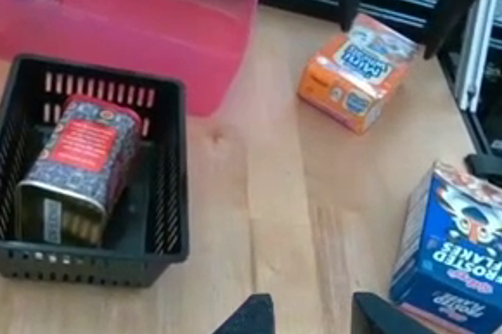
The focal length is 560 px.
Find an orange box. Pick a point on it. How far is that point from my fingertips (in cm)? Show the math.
Where the fingertips would meet: at (309, 313), depth: about 11.0 cm
Orange box: at (353, 73), depth: about 48.2 cm
Forward = object depth - fingertip depth = 48.2 - 11.0 = 37.2 cm
Right of the fingertips: about 7.3 cm
Down from the fingertips: about -14.1 cm
Total distance = sqrt(forward^2 + right^2 + down^2) = sqrt(37.2^2 + 7.3^2 + (-14.1)^2) = 40.4 cm
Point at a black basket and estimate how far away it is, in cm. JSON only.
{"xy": [139, 227], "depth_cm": 36.4}
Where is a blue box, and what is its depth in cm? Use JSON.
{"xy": [454, 279], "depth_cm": 36.3}
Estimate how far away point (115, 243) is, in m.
0.352
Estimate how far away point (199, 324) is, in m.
0.336
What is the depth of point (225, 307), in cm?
34.9
